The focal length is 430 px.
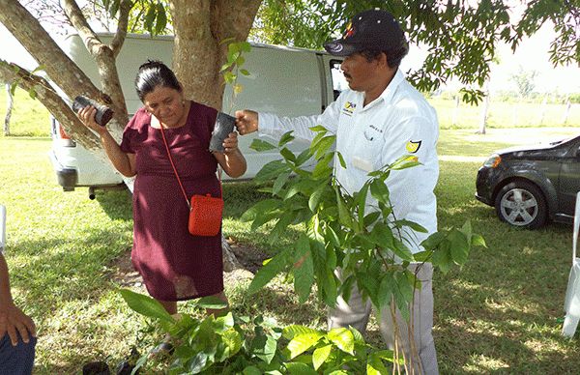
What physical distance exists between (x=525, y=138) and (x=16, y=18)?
80.3ft

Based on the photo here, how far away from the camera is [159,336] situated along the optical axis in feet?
9.86

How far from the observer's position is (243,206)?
668cm

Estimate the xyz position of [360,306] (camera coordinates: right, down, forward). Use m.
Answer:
(0.36, 0.61, 2.19)

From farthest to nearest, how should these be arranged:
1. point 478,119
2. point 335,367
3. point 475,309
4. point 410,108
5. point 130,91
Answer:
point 478,119 → point 130,91 → point 475,309 → point 410,108 → point 335,367

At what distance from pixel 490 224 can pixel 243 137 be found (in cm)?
385

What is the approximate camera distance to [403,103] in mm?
1780

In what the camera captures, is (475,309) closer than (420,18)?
Yes

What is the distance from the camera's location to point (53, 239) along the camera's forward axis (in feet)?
16.4

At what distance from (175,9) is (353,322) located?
7.76 feet

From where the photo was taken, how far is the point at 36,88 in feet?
9.59

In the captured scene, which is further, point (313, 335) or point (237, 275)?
point (237, 275)

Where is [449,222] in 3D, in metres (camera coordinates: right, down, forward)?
(2.34, 0.52, 6.23)

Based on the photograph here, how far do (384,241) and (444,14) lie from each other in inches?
157

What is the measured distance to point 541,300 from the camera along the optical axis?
392cm

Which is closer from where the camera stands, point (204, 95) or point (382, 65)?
point (382, 65)

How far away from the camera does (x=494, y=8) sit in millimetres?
4145

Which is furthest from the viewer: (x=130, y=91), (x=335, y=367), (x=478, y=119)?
(x=478, y=119)

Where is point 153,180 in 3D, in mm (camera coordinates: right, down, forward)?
(-763, -40, 2373)

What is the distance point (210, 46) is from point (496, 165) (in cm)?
478

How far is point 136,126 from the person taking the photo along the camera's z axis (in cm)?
238

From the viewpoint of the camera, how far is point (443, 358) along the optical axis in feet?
9.78

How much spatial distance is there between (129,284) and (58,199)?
3.84m
